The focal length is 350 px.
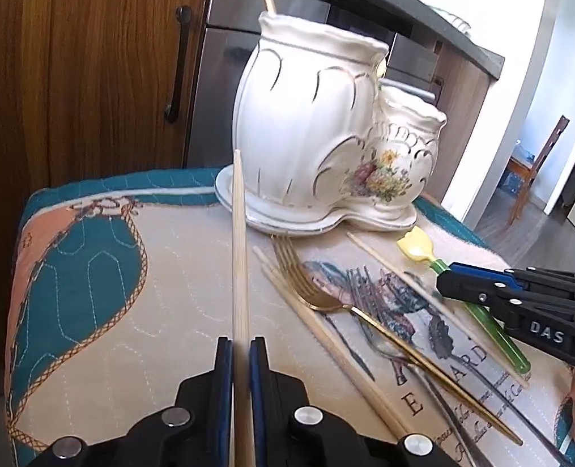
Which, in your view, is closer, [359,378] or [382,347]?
[359,378]

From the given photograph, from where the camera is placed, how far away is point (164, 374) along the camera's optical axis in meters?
0.14

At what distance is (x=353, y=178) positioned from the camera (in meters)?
0.24

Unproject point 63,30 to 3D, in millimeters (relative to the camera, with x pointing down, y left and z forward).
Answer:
(-224, 222, 264)

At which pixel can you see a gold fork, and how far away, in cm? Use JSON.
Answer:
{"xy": [322, 299], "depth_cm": 21.4}

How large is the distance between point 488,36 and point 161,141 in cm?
114.3

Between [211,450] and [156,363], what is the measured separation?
3.87 inches

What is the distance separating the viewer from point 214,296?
19.4cm

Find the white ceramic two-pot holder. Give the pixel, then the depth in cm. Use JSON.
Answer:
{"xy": [311, 121], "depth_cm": 19.4}

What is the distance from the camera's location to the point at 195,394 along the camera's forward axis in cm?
8.1

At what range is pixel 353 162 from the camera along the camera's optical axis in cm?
22.4

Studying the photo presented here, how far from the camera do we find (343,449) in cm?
6.1

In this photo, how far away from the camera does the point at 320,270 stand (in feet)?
0.79

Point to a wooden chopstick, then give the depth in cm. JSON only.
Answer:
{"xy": [238, 262], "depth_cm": 15.1}

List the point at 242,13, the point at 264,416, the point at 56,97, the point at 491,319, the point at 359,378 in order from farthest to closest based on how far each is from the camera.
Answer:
the point at 242,13 → the point at 56,97 → the point at 491,319 → the point at 359,378 → the point at 264,416

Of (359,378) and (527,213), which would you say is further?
(527,213)

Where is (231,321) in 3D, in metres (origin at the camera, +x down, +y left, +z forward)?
(0.048, 0.030, 0.183)

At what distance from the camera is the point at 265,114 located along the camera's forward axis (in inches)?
7.84

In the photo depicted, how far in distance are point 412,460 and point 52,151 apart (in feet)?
1.42

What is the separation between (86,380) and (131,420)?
0.095ft
